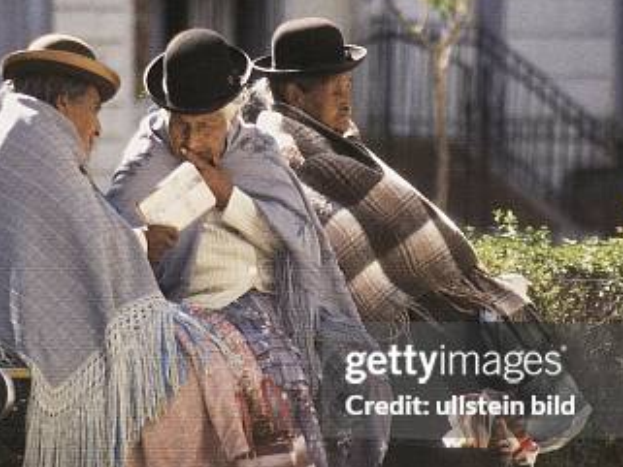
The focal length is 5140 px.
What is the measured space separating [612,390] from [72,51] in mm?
3465

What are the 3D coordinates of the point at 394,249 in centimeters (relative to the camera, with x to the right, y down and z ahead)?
(25, 5, 1536)

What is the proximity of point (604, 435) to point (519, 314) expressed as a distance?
1.93m

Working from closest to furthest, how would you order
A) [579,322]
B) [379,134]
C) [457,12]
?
[579,322], [457,12], [379,134]

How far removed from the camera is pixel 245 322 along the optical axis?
1466 cm

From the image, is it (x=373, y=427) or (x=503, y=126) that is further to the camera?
(x=503, y=126)

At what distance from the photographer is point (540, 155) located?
43296 mm

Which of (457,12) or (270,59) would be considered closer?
(270,59)

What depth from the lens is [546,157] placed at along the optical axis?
4323 centimetres

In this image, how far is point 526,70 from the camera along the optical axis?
44172 mm

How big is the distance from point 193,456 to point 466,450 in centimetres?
103

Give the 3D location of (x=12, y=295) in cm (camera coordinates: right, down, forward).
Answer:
(-82, 17, 1416)

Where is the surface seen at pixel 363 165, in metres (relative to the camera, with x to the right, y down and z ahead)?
(0.16, -0.20, 15.41)

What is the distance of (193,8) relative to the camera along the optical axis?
4399cm

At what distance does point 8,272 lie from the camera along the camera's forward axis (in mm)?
14198

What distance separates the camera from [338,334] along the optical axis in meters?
15.0

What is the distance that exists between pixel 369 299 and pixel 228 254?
2.35 ft

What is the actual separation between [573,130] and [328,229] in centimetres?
2875

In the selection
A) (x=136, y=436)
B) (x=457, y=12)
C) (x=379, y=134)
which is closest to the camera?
(x=136, y=436)

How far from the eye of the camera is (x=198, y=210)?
48.0ft

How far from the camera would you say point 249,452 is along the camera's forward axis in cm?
1419

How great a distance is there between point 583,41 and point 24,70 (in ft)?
102
